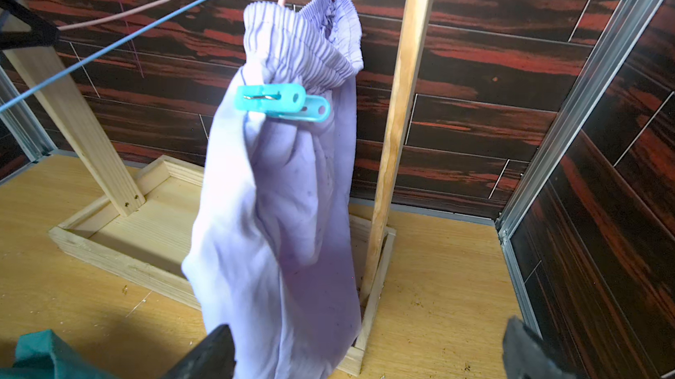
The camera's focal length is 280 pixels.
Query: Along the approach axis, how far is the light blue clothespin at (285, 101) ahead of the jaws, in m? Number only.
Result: 0.09
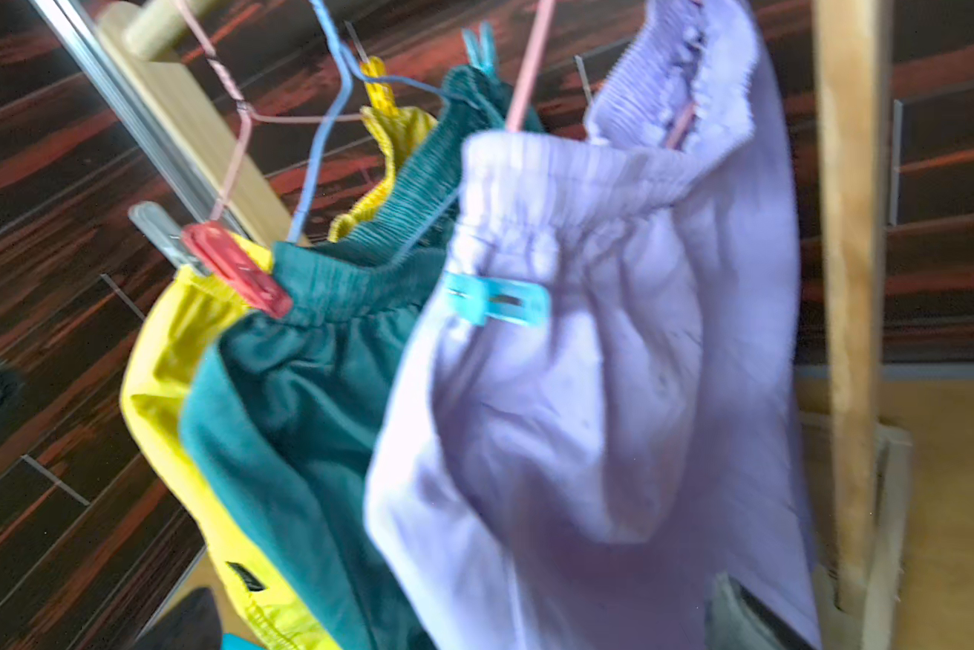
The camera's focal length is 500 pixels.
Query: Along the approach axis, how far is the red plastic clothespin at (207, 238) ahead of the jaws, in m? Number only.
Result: 0.17
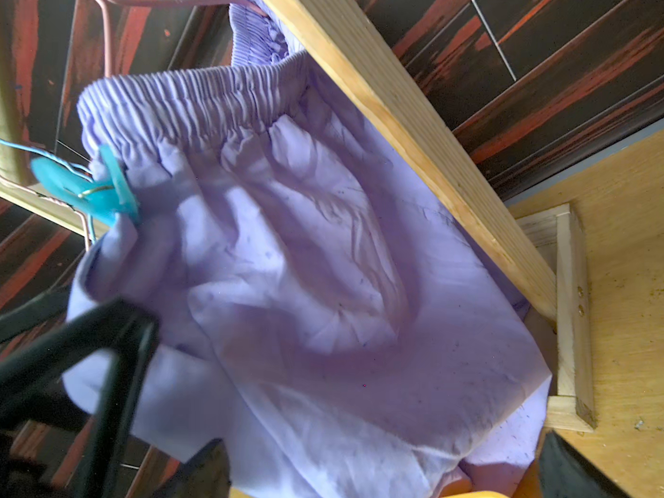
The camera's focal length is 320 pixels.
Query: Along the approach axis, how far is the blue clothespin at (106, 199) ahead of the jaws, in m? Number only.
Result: 0.08
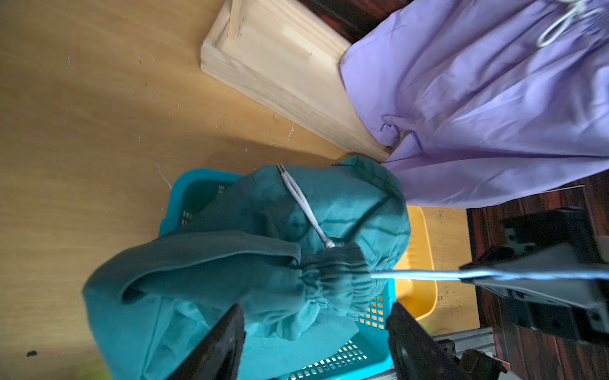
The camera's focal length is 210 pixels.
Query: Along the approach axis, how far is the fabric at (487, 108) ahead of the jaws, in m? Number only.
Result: 0.29
